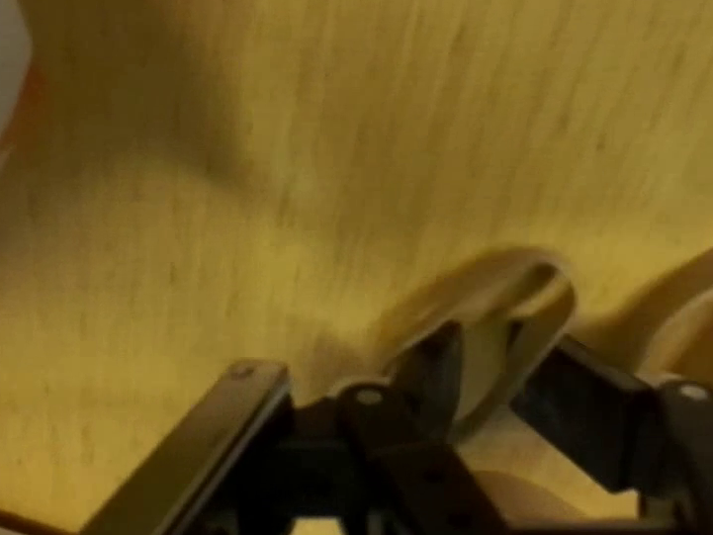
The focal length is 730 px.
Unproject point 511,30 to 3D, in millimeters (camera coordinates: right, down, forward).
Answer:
(28, -42, 130)

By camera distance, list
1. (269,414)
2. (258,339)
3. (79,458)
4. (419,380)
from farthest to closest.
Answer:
(79,458) → (258,339) → (419,380) → (269,414)

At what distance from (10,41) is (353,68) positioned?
2.46 inches

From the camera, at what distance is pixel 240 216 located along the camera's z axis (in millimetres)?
151

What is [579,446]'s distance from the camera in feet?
0.47

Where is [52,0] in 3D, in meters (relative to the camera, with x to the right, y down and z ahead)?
(-0.054, -0.047, 0.131)

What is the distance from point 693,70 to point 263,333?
103 millimetres

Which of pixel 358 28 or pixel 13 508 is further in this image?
pixel 13 508

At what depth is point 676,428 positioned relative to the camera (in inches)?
4.22

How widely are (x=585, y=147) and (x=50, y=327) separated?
124 mm

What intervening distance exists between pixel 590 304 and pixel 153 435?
4.41 inches

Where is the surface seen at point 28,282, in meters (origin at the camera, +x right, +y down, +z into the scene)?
(-0.073, 0.003, 0.162)

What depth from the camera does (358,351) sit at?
0.17 m

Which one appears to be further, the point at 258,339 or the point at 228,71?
the point at 258,339

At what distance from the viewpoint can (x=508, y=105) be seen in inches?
5.40

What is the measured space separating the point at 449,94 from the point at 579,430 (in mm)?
70

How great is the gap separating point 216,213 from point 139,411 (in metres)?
0.06

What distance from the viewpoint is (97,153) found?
0.14 m

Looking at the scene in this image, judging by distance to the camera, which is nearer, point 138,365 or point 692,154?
point 692,154

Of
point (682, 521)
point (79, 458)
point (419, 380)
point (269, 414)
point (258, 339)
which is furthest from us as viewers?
point (79, 458)

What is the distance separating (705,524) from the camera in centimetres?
8.4

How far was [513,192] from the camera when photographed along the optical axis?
14.6 centimetres

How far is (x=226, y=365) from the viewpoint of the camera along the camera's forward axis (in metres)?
0.17
